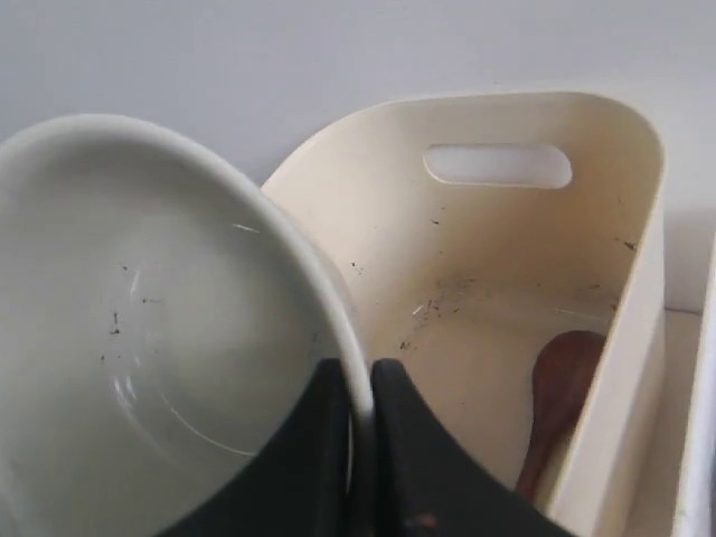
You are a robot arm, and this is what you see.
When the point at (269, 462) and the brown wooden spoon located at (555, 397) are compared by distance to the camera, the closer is the point at (269, 462).
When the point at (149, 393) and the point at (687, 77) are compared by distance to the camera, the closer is the point at (149, 393).
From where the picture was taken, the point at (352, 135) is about 288 millimetres away.
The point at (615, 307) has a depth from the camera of 286 millimetres.
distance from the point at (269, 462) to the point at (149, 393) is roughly 102 millimetres
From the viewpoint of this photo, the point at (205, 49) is 315 millimetres away.
